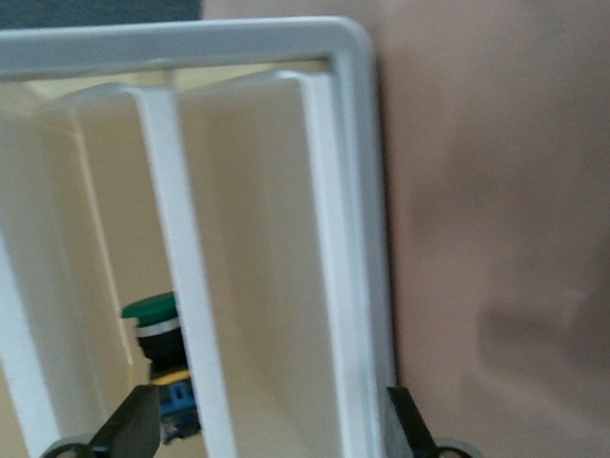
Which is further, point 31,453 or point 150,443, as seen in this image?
point 31,453

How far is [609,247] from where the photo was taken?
0.362 ft

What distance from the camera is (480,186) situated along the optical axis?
0.489 feet

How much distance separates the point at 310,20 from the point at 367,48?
28 millimetres

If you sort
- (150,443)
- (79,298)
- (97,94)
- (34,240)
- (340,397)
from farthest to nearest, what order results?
(79,298) → (340,397) → (34,240) → (97,94) → (150,443)

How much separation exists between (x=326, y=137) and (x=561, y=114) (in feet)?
0.321

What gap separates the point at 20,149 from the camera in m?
0.194

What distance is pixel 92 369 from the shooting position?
9.91 inches

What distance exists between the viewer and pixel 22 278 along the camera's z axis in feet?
0.548

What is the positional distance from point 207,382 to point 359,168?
0.113m

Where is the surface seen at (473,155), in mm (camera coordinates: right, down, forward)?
(55, -24, 150)

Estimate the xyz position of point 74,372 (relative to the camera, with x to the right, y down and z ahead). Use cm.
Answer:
(-11.1, 6.9, 21.3)

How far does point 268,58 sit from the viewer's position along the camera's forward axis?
180 millimetres

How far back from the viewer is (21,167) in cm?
19.1

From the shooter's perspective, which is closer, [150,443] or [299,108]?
[150,443]

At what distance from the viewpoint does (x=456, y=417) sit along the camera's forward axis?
0.592ft

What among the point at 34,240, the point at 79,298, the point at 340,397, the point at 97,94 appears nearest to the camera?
the point at 97,94

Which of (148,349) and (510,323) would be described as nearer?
(510,323)

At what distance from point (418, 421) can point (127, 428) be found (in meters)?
0.083

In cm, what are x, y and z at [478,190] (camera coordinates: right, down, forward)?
(5.7, -1.2, 15.0)

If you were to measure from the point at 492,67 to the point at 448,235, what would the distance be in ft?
0.196

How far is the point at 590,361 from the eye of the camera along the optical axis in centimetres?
12.0

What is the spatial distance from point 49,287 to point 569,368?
0.204 meters
